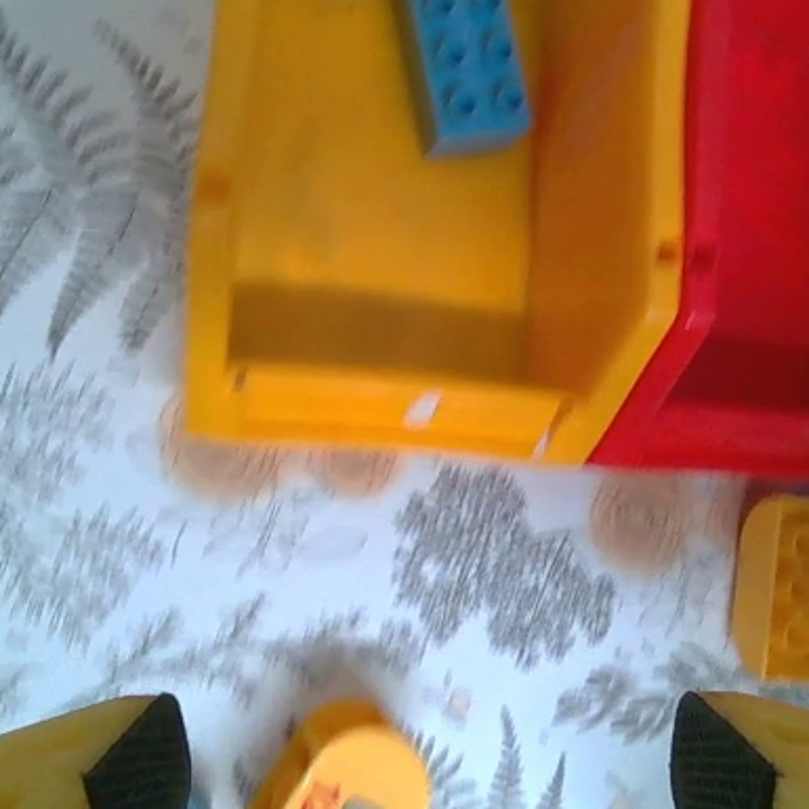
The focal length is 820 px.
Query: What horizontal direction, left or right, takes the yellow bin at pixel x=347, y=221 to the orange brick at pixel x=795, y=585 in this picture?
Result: Right.
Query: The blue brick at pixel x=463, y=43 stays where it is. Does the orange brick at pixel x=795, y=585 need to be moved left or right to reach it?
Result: Left.
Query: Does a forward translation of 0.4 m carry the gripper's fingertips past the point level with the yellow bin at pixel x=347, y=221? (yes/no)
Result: Yes.
